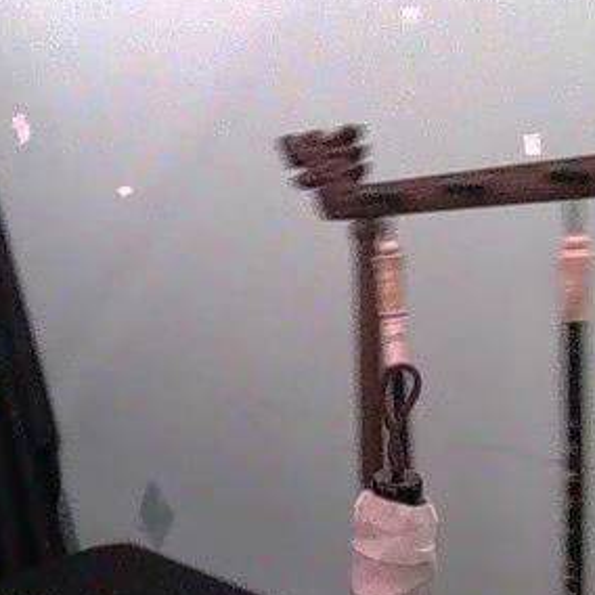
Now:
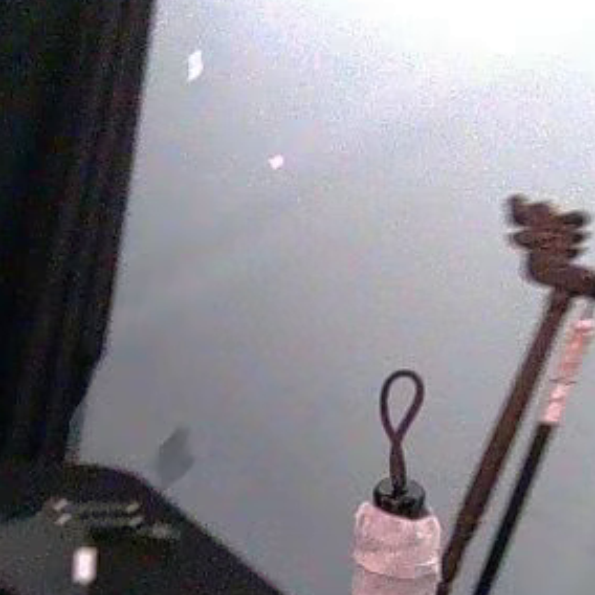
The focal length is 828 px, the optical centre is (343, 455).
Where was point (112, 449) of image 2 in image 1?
[101, 526]
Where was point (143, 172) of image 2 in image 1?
[22, 248]
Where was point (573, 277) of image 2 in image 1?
[360, 200]
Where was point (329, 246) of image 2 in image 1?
[201, 250]
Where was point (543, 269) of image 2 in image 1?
[335, 203]
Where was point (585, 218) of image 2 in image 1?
[357, 131]
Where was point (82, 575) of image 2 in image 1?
out of view
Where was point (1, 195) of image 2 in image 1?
out of view
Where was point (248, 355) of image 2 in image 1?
[176, 387]
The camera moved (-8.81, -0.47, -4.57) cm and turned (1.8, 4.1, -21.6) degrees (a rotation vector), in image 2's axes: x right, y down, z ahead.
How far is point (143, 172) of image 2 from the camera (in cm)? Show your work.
Same point in image 1: (22, 248)
Lens distortion: small
Without the rotation = (22, 248) rotated by (-1.8, -4.1, 21.6) degrees = (54, 153)
Disparity in x = 54 - 143 = -89 px
Pixels from centre = 54 - 343 = -289 px
Depth = (focal length * move right - pixels from centre * move ahead) / disparity = (828 * (-8.81) - (-289) * (-4.57)) / (-89) = (-7294.68 - 1320.73) / (-89) = -8615.41 / (-89) = 96.8 cm
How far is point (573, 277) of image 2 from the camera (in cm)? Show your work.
Same point in image 1: (360, 200)
Lens distortion: small
Without the rotation = (360, 200) rotated by (-1.8, -4.1, 21.6) degrees = (389, 241)
Disparity in x = 389 - 573 = -184 px
Pixels from centre = 389 - 343 = 46 px
Depth = (focal length * move right - pixels from centre * move ahead) / disparity = (828 * (-8.81) - 46 * (-4.57)) / (-184) = (-7294.68 - (-210.22)) / (-184) = -7084.46 / (-184) = 38.5 cm
